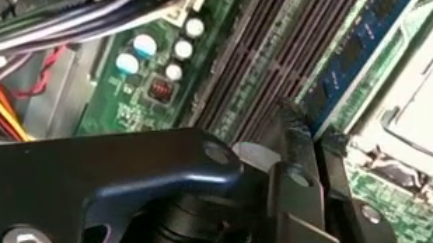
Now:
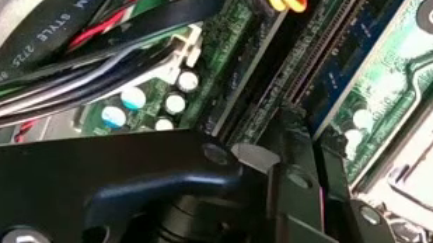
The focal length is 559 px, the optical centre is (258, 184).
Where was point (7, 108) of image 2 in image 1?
[37, 34]
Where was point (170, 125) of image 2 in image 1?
[178, 73]
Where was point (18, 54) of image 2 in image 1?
out of view
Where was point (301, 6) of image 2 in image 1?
out of view
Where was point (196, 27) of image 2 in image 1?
out of view
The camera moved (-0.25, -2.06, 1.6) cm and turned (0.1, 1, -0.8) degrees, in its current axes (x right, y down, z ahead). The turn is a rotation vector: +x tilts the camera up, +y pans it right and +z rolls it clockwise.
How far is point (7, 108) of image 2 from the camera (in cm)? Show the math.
In image 1: (37, 34)
Lens distortion: small
With the camera's turn undone = (37, 34) rotated by (-0.1, -1, 0.8) degrees = (28, 31)
Shift in y = 31 − 108 = -77 px
Pixels from centre = 31 − 184 = -153 px
Depth = (focal length × move down − pixels from centre × move ahead) / shift = (559 × (-2.06) − (-153) × 1.6) / (-77) = (-1151.54 − (-244.8)) / (-77) = -906.74 / (-77) = 11.8 cm
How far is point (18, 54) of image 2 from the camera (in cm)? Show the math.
In image 1: out of view, so can't triangulate
Depth by eye ≈ 11.7 cm
